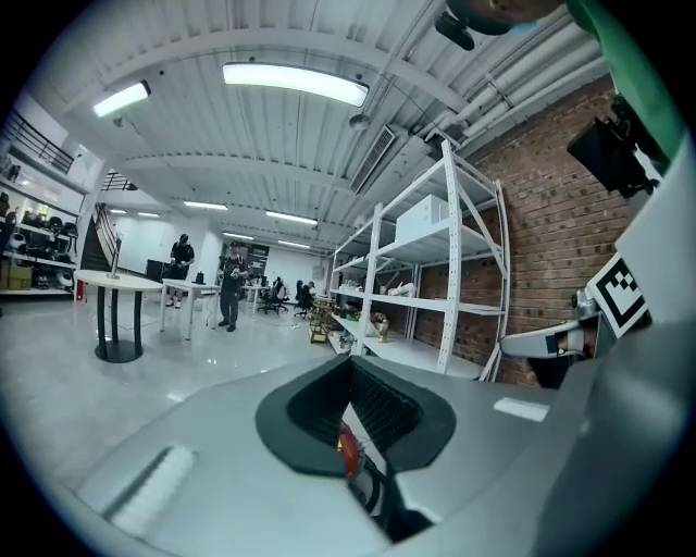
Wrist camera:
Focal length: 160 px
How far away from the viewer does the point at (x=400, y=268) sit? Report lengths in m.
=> 2.13
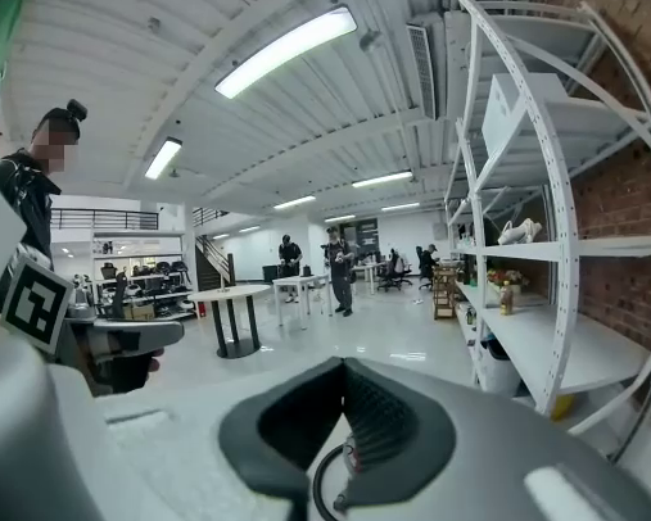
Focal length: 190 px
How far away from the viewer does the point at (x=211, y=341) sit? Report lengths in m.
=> 2.49
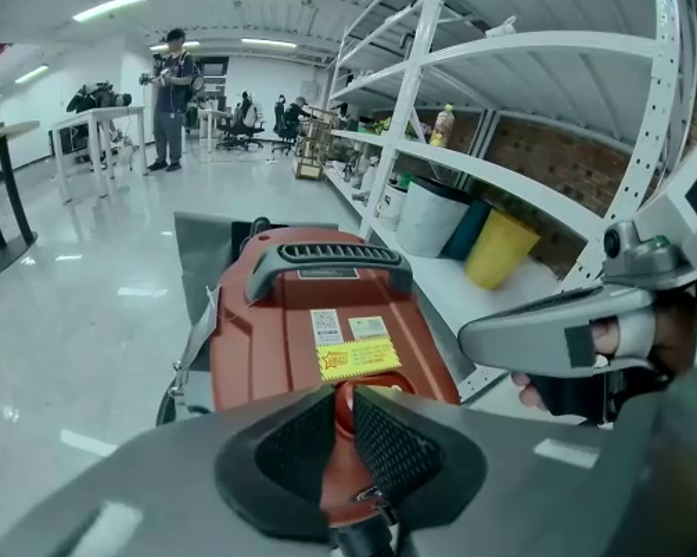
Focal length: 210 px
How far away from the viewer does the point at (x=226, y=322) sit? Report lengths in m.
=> 0.14
